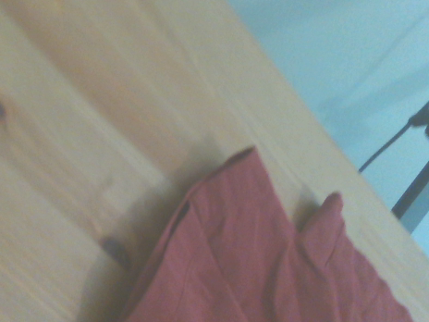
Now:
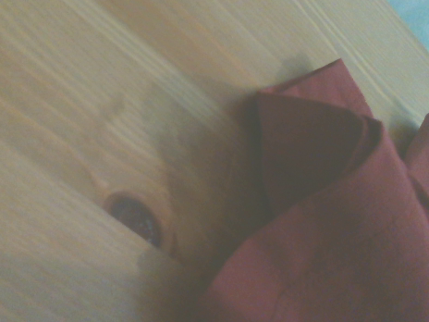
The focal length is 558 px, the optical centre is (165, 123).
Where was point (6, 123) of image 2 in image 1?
[48, 190]
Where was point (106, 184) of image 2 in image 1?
[100, 229]
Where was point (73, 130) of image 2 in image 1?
[83, 195]
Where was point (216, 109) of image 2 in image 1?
[171, 186]
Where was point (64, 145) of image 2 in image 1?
[78, 204]
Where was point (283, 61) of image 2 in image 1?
[219, 154]
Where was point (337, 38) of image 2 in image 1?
[261, 138]
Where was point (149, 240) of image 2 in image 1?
[123, 265]
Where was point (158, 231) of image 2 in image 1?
[129, 261]
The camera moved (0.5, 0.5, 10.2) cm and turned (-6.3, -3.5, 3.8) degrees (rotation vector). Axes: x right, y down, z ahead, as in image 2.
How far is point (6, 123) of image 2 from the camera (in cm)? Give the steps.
In image 1: (48, 190)
Lens distortion: small
With the camera's turn undone = (48, 190) rotated by (6.3, 3.5, -3.8) degrees = (87, 134)
Disparity in x = 87 - 6 = 81 px
Pixels from centre = 87 - 165 = -78 px
Depth = (focal length · move right - pixels from centre · move ahead) / disparity = (558 · 0.5 - (-78) · 10.2) / 81 = (279 - (-795.6)) / 81 = 1074.6 / 81 = 13.3 cm
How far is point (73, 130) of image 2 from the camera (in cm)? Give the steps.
In image 1: (83, 195)
Lens distortion: small
With the camera's turn undone = (83, 195) rotated by (6.3, 3.5, -3.8) degrees = (121, 137)
Disparity in x = 121 - 73 = 48 px
Pixels from centre = 121 - 165 = -44 px
Depth = (focal length · move right - pixels from centre · move ahead) / disparity = (558 · 0.5 - (-44) · 10.2) / 48 = (279 - (-448.8)) / 48 = 727.8 / 48 = 15.2 cm
